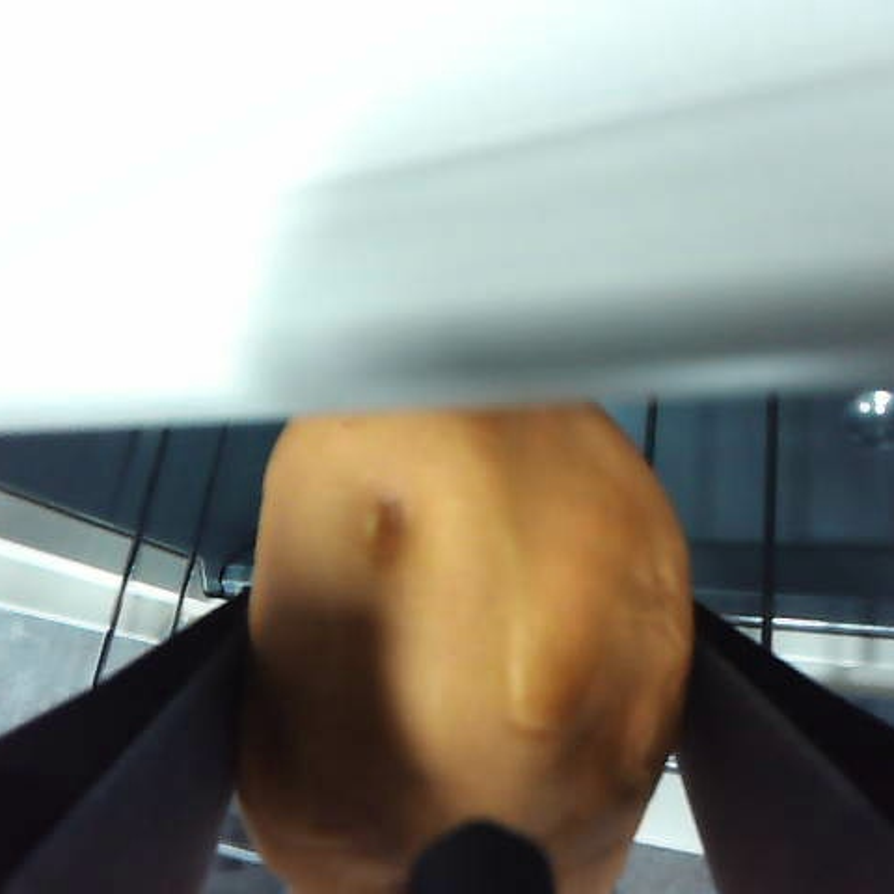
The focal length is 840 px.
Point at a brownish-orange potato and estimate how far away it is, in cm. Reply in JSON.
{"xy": [470, 613], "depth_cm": 9.0}
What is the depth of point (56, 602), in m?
0.22
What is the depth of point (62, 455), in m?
0.19
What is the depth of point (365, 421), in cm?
9.7
